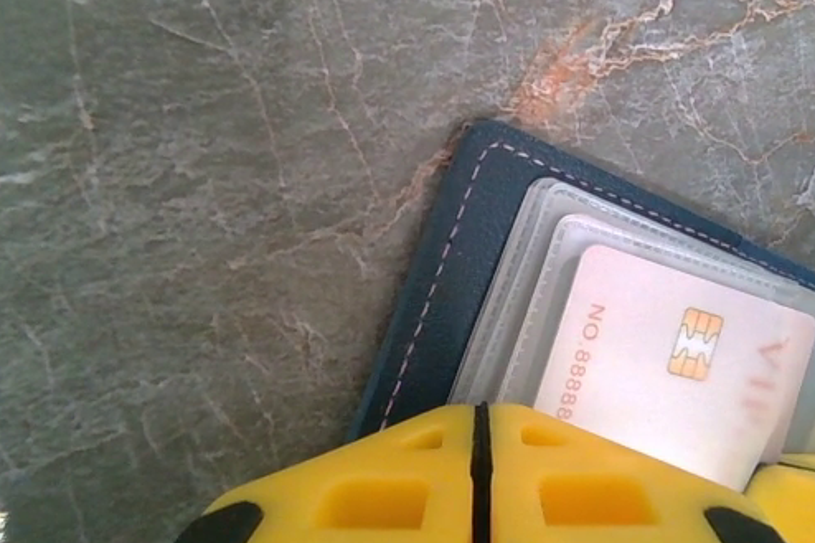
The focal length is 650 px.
how much further forward from the jaw tips to the pale VIP card
=> 1.7 cm
Is the pale VIP card left or right of the robot hand?
A) left B) right
=> B)
